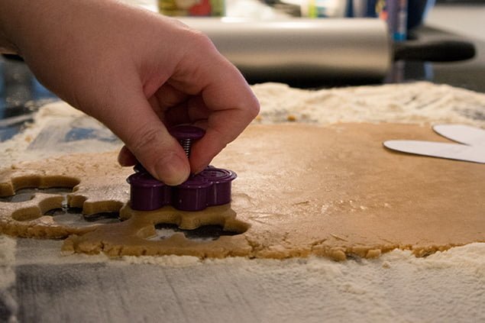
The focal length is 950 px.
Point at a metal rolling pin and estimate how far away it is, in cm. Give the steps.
Pixel: (301, 46)
Edges: (180, 19), (391, 53)
Size in the image = √((391 - 180)² + (53 - 19)²) = 214 px
Real size ≈ 22.1 cm
Distance = focal length · real size / size in the image = 950 · 22.1 / 214 = 98.1 cm
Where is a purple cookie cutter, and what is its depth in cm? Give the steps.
Pixel: (186, 191)
Edges: (130, 193), (234, 172)
Size in the image = √((234 - 130)² + (193 - 172)²) = 106 px
Real size ≈ 5.9 cm
Distance = focal length · real size / size in the image = 950 · 5.9 / 106 = 52.9 cm
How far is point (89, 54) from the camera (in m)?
0.46
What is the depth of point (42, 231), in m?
0.50
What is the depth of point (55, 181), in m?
0.58
